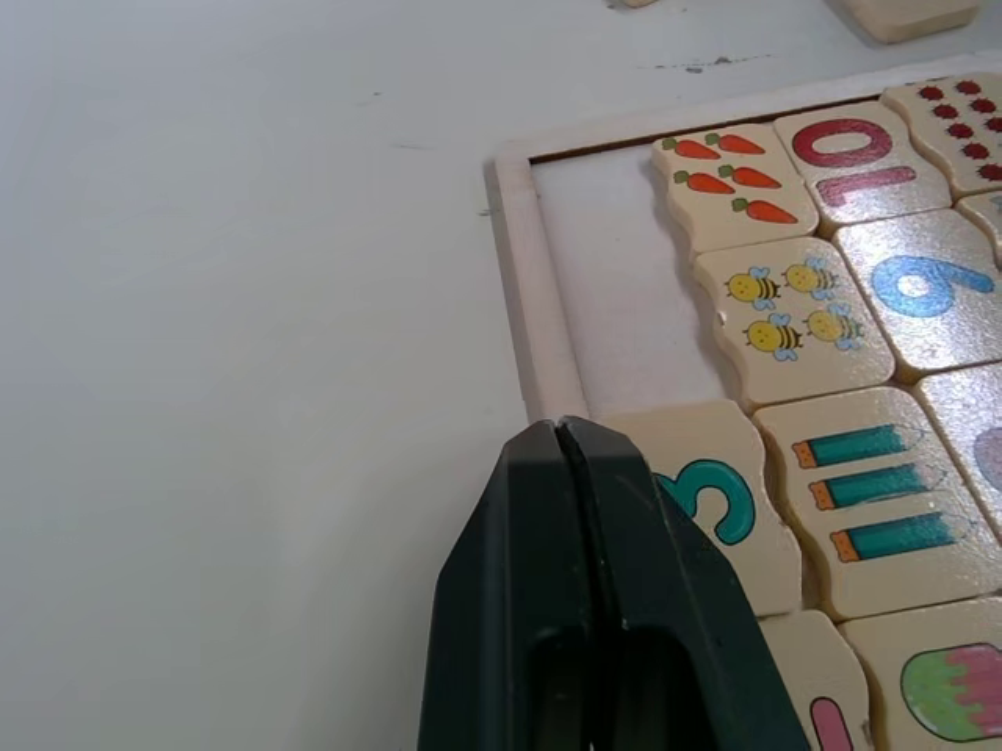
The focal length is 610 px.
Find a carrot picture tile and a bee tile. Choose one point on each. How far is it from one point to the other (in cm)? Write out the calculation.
Carrot picture tile: pixel (728, 180), depth ≈ 13.8 cm
Bee tile: pixel (791, 312), depth ≈ 11.8 cm
Offset across the image ≈ 3.2 cm
Depth offset = 13.8 − 11.8 = 2.0 cm
Straight-line distance = √(offset across the image² + depth offset²) = √(3.2² + 2.0²) = 3.8 cm
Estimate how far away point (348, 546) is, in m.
0.112
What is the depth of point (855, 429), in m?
0.105
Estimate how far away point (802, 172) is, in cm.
13.6
